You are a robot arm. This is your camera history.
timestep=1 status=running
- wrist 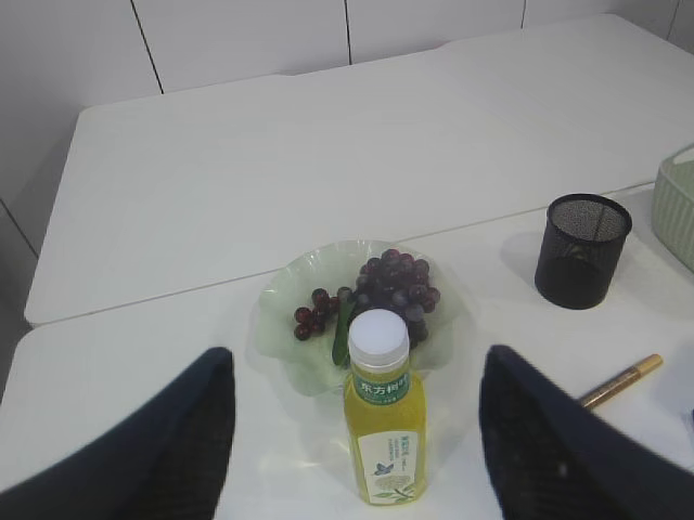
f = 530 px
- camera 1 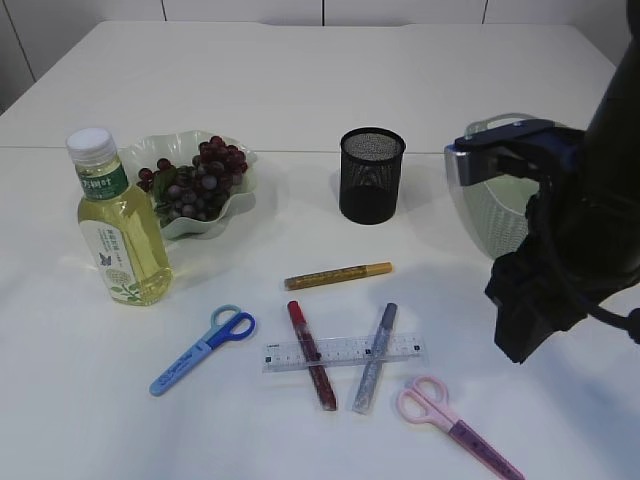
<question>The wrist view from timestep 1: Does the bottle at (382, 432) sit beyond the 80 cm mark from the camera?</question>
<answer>No</answer>
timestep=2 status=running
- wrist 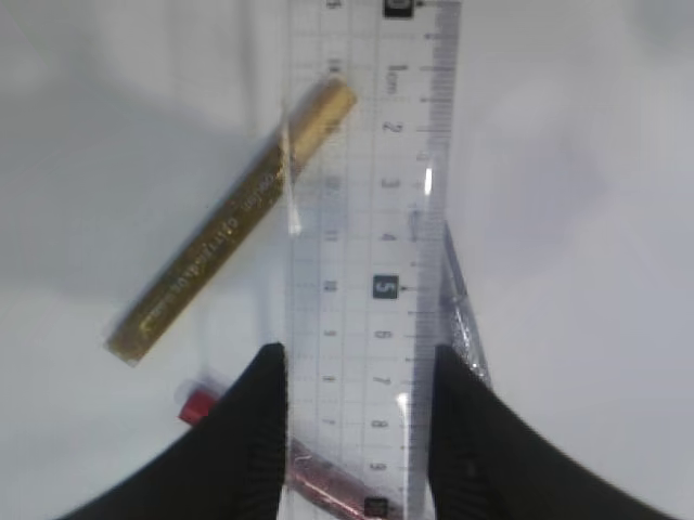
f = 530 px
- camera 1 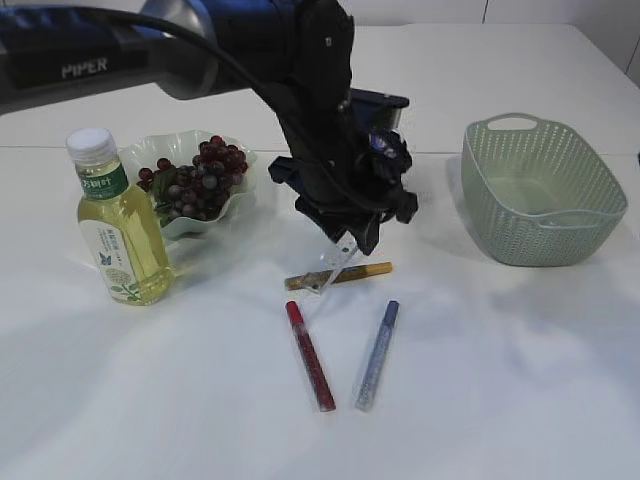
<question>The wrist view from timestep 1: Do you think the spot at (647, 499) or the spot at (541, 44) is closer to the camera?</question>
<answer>The spot at (647, 499)</answer>
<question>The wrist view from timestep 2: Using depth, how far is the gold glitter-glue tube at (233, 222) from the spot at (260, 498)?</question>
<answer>About 11.8 cm</answer>
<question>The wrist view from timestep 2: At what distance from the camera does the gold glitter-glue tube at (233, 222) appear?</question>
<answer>About 19.4 cm</answer>
